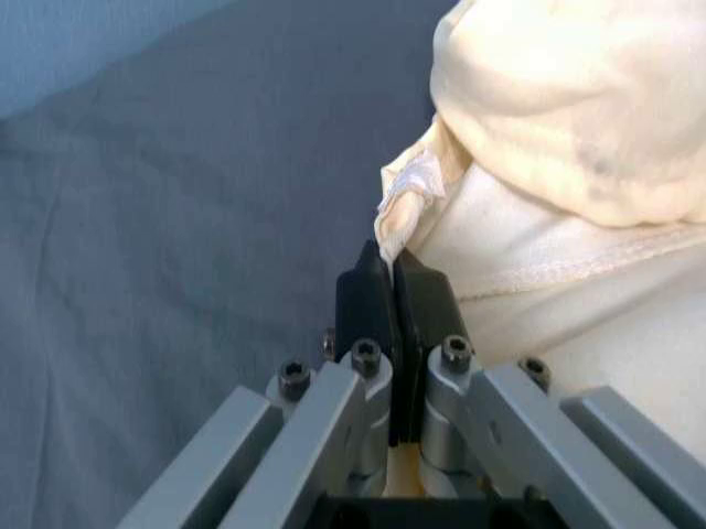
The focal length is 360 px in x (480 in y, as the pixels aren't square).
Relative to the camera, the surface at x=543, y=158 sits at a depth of 14.5cm.
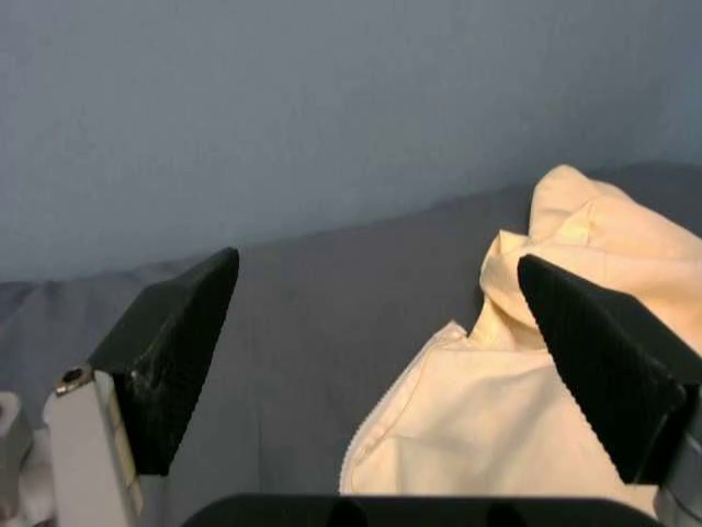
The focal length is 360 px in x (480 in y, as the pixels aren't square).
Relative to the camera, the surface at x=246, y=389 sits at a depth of 29.4cm.
